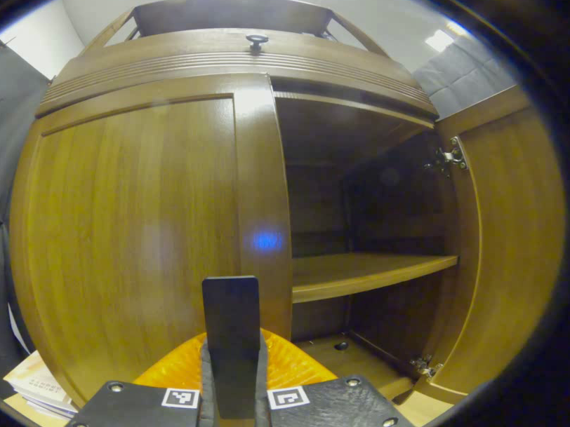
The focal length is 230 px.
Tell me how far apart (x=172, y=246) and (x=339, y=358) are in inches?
20.95

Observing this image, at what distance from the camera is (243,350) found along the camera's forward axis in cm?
11.4

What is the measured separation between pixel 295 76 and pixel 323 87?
0.133ft

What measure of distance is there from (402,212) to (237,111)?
1.307ft

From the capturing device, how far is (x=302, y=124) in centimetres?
33.0

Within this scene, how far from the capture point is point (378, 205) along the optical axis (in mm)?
520

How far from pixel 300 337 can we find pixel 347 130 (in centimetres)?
60.5

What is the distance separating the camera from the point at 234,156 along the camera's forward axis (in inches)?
7.58

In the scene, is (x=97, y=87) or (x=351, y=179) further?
(x=351, y=179)

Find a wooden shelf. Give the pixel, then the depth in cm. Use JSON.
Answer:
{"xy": [363, 272], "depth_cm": 27.9}

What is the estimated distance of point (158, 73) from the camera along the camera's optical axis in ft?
0.610

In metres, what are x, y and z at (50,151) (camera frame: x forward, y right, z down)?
(0.139, -0.256, -0.090)

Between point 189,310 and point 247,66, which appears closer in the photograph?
point 189,310

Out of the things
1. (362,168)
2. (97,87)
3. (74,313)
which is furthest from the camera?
(362,168)

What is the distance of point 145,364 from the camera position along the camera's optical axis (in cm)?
14.1

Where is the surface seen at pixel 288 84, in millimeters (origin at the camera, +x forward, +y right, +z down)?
(238, 16, -181)

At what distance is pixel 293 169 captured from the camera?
617 millimetres

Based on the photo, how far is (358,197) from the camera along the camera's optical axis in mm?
607
